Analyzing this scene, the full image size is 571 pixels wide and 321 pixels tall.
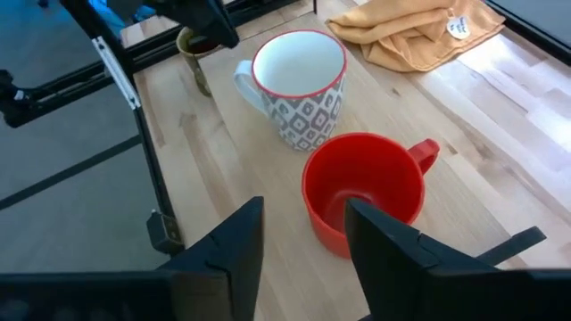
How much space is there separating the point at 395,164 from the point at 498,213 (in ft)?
0.956

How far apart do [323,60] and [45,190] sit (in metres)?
1.905

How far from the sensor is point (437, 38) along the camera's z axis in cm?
57.3

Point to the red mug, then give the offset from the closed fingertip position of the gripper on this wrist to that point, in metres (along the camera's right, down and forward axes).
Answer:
[361, 191], offset (0.065, 0.013, 0.175)

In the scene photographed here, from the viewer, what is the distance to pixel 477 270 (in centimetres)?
5.8

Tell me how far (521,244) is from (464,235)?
0.043m

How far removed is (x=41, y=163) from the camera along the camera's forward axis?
1681 millimetres

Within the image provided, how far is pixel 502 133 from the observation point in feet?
1.532

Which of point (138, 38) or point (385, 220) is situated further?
point (138, 38)

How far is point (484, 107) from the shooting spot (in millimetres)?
495

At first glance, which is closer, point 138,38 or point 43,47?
point 138,38

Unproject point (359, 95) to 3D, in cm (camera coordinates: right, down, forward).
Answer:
(9.3, -7.9, 36.3)

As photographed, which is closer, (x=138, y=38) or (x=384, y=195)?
(x=384, y=195)

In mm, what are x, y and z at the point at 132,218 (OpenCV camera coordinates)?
(-749, 288, 1424)

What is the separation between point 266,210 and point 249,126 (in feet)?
0.365

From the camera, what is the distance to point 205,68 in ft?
1.383

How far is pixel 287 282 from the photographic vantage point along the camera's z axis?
10.93 inches

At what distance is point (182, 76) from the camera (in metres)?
0.639
